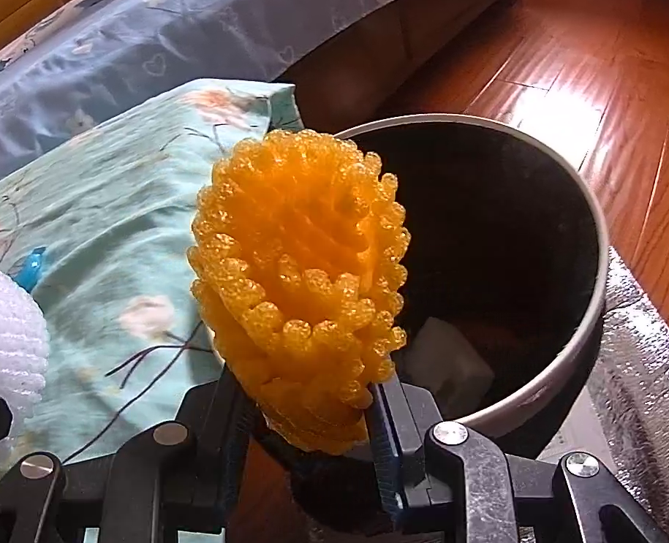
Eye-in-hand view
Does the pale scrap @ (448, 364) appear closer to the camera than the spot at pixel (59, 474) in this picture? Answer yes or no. No
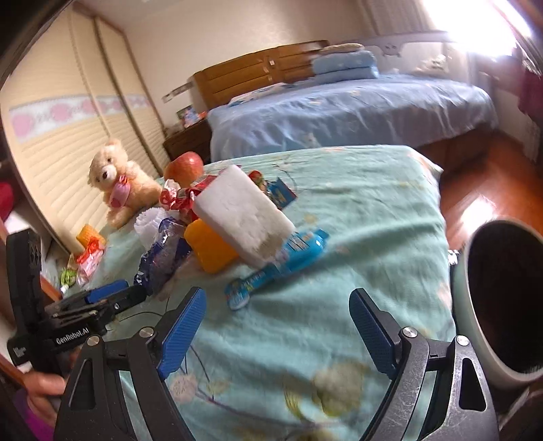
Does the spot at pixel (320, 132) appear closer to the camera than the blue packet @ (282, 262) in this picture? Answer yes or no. No
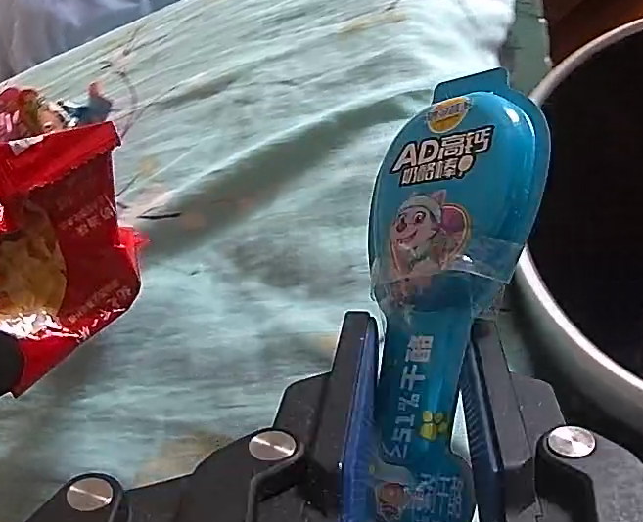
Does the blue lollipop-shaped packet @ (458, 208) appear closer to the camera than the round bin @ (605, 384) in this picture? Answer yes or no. Yes
